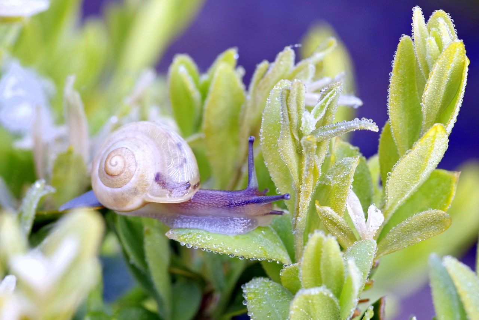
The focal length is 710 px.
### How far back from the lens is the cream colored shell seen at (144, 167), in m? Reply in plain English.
From the viewpoint of this photo, the cream colored shell seen at (144, 167) is 0.102m away.

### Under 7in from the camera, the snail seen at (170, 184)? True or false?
true

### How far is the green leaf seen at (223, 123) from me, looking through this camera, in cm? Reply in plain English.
In this image, the depth of the green leaf seen at (223, 123) is roughly 9.9cm.

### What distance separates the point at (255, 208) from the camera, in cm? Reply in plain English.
The point at (255, 208) appears at a camera distance of 9.3cm.

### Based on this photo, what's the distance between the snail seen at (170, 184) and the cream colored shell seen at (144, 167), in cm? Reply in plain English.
The distance separating the snail seen at (170, 184) and the cream colored shell seen at (144, 167) is roughly 0.5cm.

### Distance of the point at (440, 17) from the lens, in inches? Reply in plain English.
The camera sees the point at (440, 17) at a depth of 3.3in.

